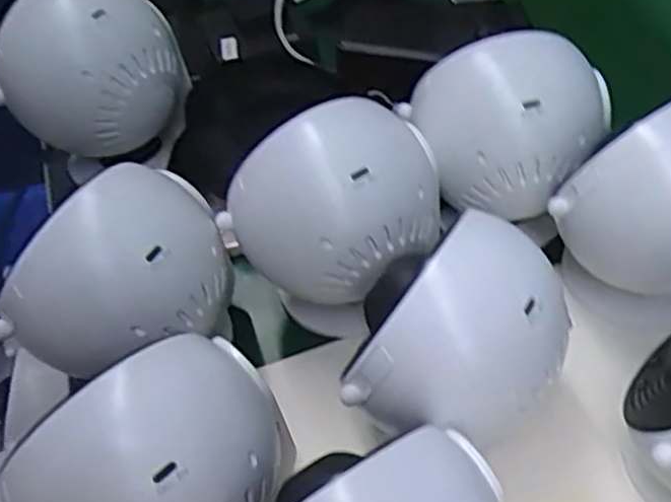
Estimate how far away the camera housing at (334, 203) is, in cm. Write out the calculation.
Opposite edges: (417, 130), (284, 305)
True size ≈ 11.4 cm
Size in the image = sqrt((417 - 284)^2 + (305 - 130)^2) = 220 px
Focal length ≈ 720 px
Distance = focal length * true size / size in the image = 720 * 11.4 / 220 = 37.3 cm
